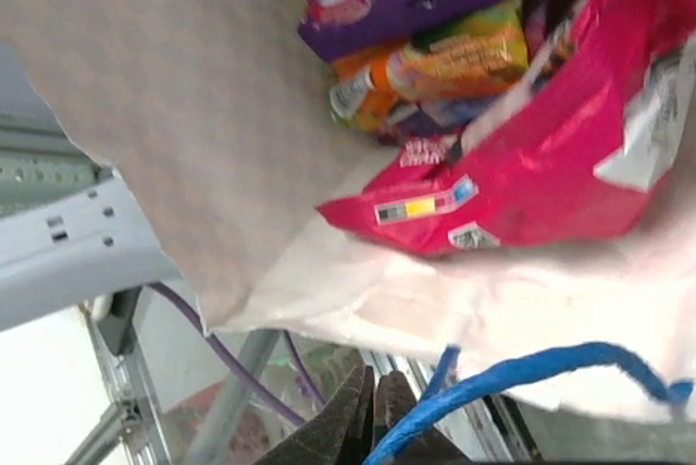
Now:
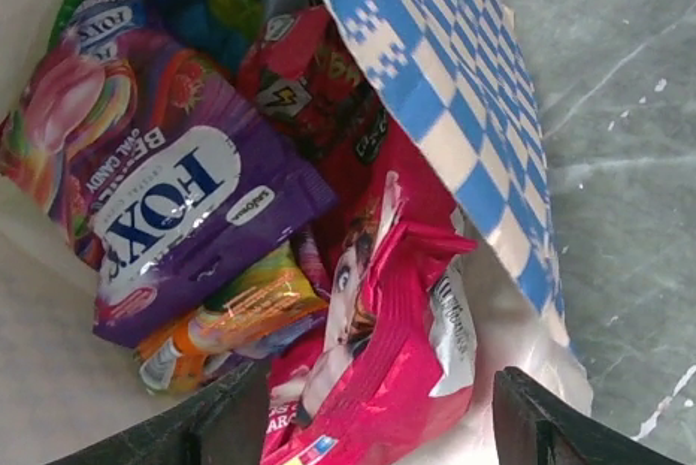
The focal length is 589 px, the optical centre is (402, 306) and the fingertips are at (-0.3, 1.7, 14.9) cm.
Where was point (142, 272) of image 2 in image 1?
out of view
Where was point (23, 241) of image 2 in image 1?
out of view
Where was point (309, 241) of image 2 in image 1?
[541, 10]
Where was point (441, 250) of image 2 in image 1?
[692, 11]
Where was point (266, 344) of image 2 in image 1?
[453, 111]
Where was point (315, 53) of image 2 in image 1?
out of view
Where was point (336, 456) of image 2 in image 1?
[470, 208]
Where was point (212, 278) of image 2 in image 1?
[429, 13]
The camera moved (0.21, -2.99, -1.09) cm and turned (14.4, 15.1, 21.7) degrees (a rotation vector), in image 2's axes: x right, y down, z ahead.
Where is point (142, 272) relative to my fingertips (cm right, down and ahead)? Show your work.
Same point in image 1: out of view, so can't triangulate
Depth by eye ≈ 25.7 cm
Right of the camera = (x - centre x) × depth / focal length = (142 - 402) × 25.7 / 589 = -11.3 cm
Down from the camera = (y - centre y) × depth / focal length = (272 - 306) × 25.7 / 589 = -1.5 cm
From the fingertips = (right, down, depth) - fingertips = (-11.3, -1.5, 25.7) - (-0.3, 1.7, 14.9) = (-11.0, -3.2, 10.8) cm
Between the fingers? no
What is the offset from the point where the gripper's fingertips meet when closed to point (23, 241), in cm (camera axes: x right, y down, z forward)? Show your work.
Same point in image 1: out of view, so can't triangulate
Depth by eye ≈ 31.7 cm
Right of the camera ≈ -20.7 cm
Down from the camera ≈ -3.6 cm
From the fingertips = (right, down, depth) - fingertips = (-20.7, -3.6, 31.7) - (-0.3, 1.7, 14.9) = (-20.4, -5.3, 16.8) cm
Between the fingers? no
